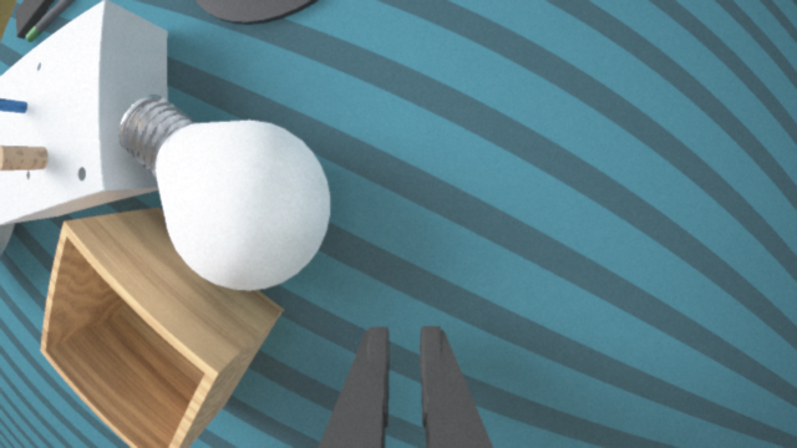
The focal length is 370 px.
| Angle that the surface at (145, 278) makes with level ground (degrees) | 90 |
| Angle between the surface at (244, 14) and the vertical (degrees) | 89 |
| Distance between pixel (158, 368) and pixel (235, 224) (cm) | 11.7 |
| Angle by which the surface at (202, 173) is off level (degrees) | 22 |
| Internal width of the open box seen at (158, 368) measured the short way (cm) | 6.3 |
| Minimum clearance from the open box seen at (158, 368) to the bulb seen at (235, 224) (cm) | 1.0 |
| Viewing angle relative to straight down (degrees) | 8 |
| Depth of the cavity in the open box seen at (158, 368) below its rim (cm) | 5.5 |
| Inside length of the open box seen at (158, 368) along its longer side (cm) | 7.1 |
